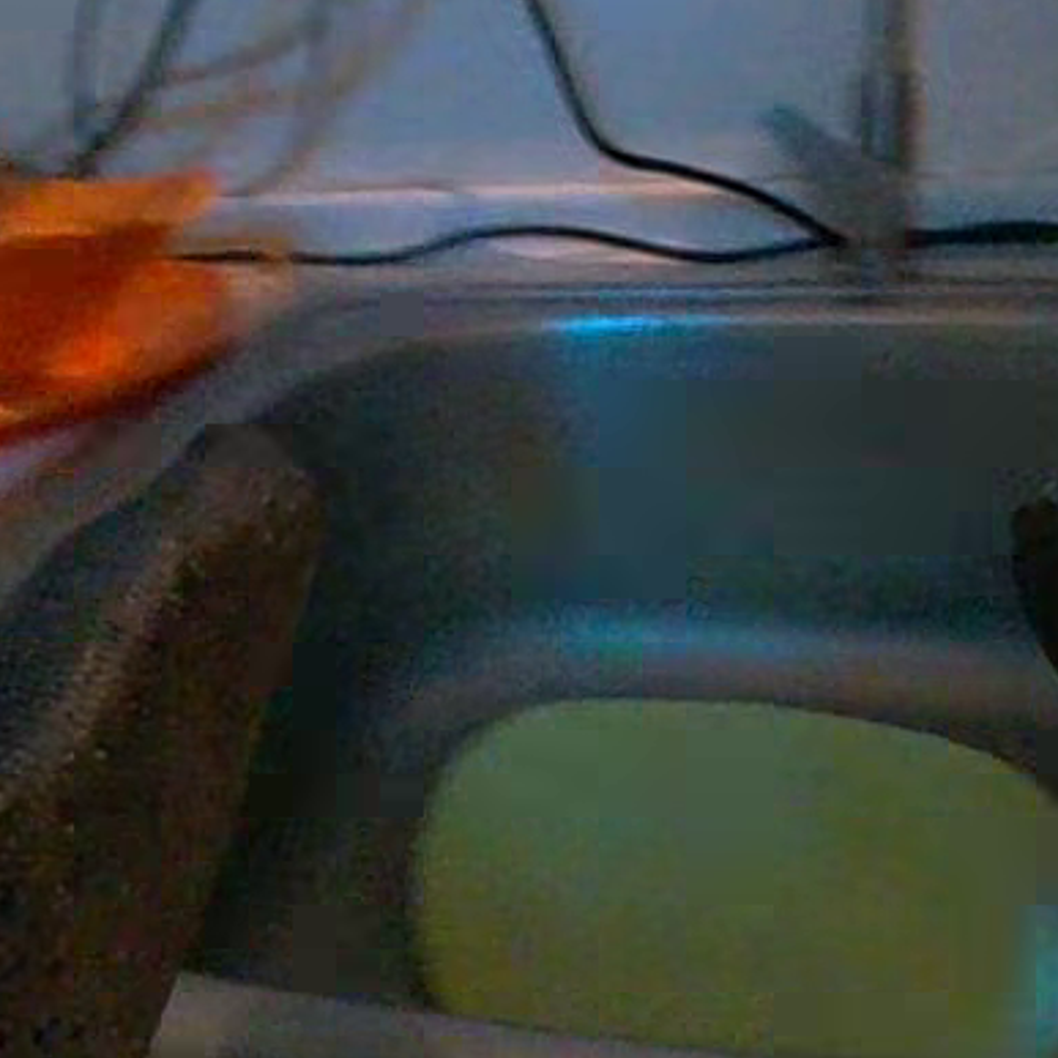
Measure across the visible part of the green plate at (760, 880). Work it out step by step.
True span ≈ 20.9 cm
Opposite edges: (419, 842), (1035, 911)
Apparent span = sqrt((1035 - 419)^2 + (911 - 842)^2) = 620 px
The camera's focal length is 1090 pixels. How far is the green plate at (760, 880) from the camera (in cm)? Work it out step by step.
Depth = focal length * true span / apparent span = 1090 * 20.9 / 620 = 36.7 cm
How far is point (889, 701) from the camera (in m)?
0.459
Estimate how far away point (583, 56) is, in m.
0.505
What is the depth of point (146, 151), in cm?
55.1
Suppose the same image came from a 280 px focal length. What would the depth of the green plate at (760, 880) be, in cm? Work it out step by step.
Depth = focal length * true span / apparent span = 280 * 20.9 / 620 = 9.4 cm
